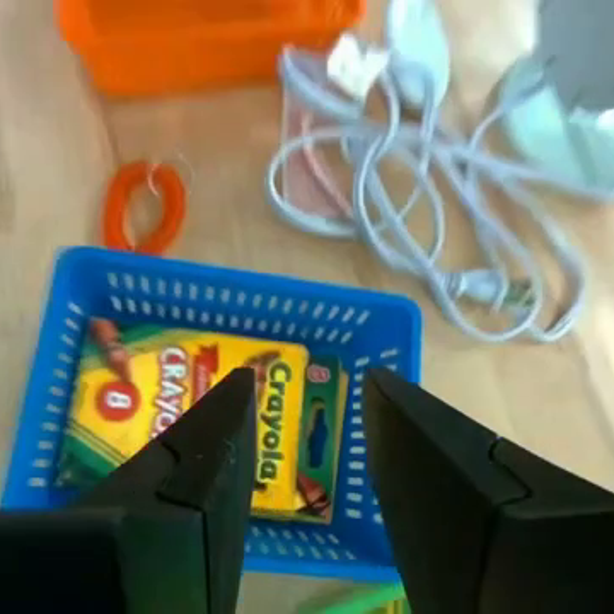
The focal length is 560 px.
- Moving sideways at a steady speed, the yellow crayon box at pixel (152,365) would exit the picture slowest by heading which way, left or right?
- right
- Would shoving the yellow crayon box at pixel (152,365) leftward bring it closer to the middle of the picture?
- no
